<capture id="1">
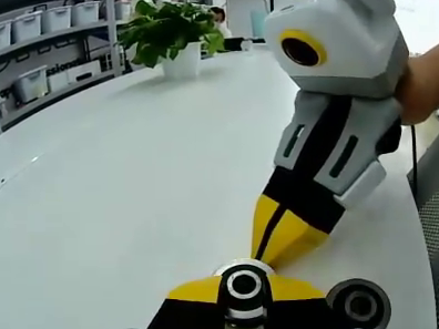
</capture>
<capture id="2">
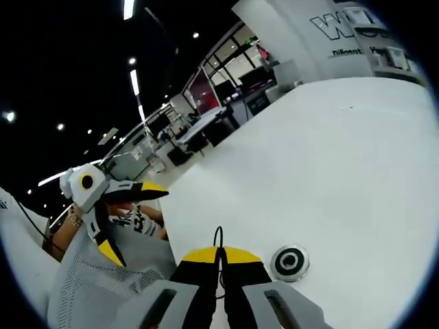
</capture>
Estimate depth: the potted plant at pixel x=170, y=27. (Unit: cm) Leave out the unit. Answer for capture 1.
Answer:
65.2
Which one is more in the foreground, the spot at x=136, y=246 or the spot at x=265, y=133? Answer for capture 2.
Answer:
spot at x=136, y=246
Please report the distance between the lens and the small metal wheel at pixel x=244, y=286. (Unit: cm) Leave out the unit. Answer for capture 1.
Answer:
12.5
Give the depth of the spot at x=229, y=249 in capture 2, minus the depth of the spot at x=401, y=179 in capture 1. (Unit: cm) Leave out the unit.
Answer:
-11.7
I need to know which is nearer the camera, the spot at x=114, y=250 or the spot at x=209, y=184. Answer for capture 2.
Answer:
spot at x=114, y=250
